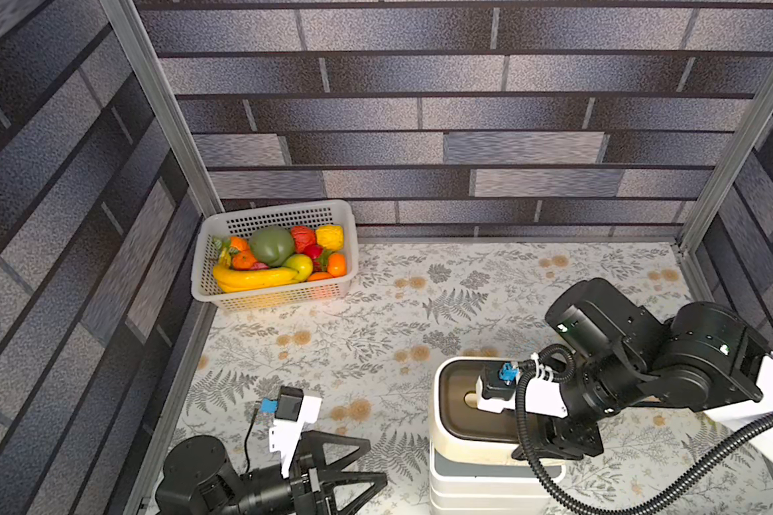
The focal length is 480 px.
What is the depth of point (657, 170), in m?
1.12
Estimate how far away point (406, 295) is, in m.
1.13
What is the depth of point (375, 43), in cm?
89.9
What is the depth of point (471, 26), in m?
0.88
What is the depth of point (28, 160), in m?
0.65
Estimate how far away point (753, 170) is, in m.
1.03
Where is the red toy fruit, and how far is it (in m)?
(303, 236), 1.152 m
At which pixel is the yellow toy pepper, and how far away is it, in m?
(330, 236), 1.166 m
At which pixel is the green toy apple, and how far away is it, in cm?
(302, 263), 106.8 cm
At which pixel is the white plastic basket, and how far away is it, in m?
(272, 255), 1.089 m
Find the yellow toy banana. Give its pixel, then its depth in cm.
(226, 279), 106.8 cm
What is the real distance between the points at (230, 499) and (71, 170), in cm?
57.5
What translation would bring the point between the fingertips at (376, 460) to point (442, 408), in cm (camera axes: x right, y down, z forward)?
8.0, -6.6, -1.4
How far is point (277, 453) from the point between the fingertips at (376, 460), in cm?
11.8
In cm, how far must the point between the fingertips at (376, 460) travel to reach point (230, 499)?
16.6
